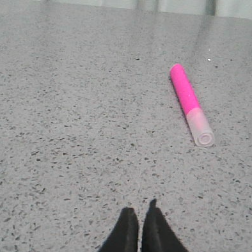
### To aim at the pen at column 190, row 103, where should the TCP go, across and up or down?
a. 0.04 m to the left, then 0.01 m up
b. 0.04 m to the right, then 0.01 m up
b

### Give the along-axis distance from the fingertip plane to the pen at column 190, row 103.
a. 0.17 m
b. 0.35 m
a

